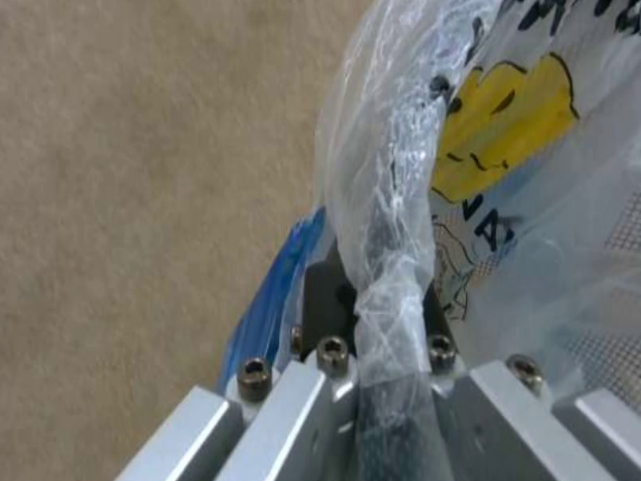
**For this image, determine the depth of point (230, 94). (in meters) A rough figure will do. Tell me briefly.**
Roughly 0.46 m.

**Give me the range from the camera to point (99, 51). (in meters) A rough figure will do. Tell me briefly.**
Roughly 0.41 m.

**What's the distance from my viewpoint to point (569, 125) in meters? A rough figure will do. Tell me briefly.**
About 0.17 m.

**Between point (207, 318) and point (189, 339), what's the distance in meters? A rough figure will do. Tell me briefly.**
Looks like 0.02 m.

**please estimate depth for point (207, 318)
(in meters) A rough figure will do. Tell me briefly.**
About 0.39 m.

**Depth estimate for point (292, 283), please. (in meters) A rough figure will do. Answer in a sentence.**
I'd say 0.16 m.

